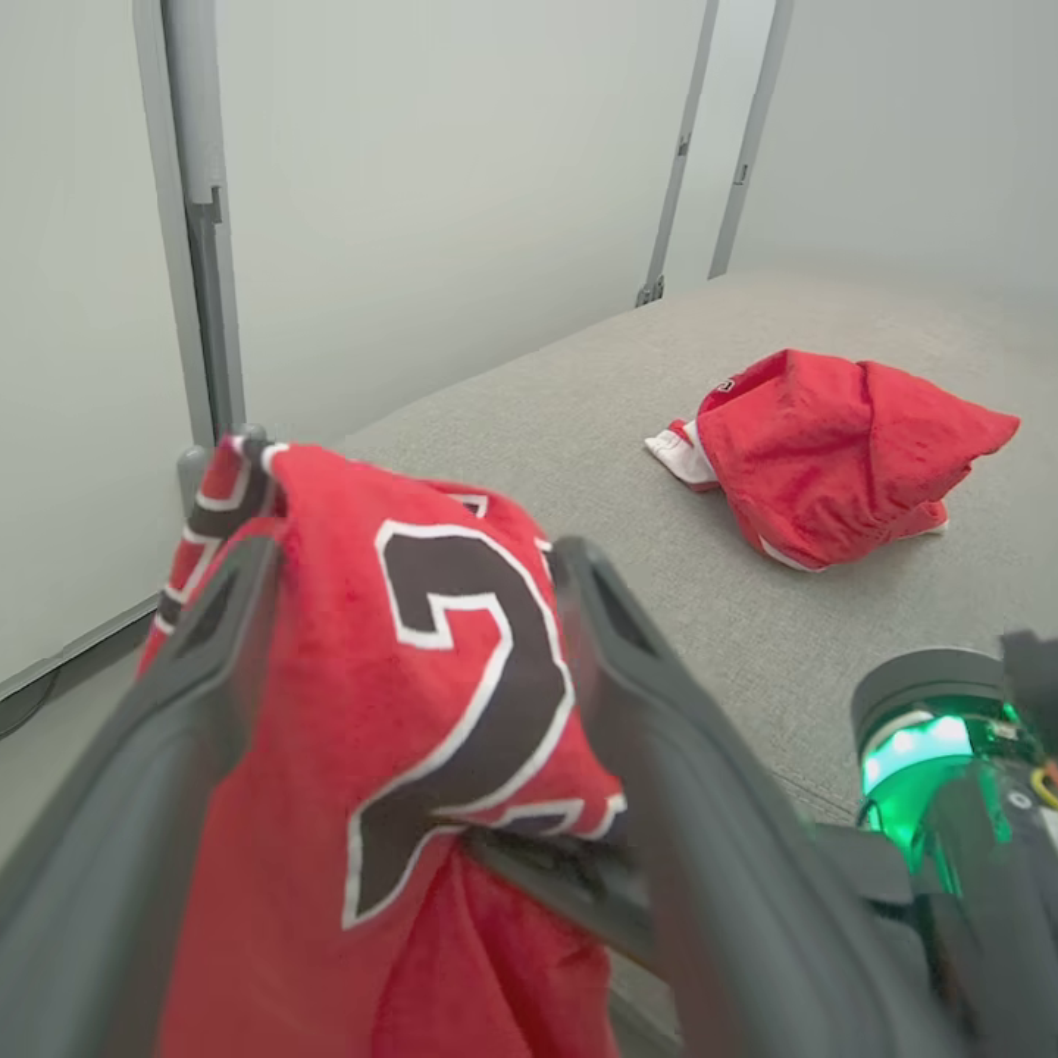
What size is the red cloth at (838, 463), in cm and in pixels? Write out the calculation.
Actual size ≈ 15.7 cm
Edges: (701, 408), (943, 505)
Size in pixels = √((943 − 701)² + (505 − 408)²) = 261 px
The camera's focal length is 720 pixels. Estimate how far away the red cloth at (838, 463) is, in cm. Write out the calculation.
Distance from the camera = focal length × actual size ÷ size in pixels = 720 × 15.7 ÷ 261 = 43.3 cm
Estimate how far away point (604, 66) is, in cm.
110.3
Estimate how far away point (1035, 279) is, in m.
1.128
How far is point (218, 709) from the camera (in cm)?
8.0
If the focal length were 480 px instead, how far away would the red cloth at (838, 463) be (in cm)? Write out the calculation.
Distance from the camera = focal length × actual size ÷ size in pixels = 480 × 15.7 ÷ 261 = 28.9 cm
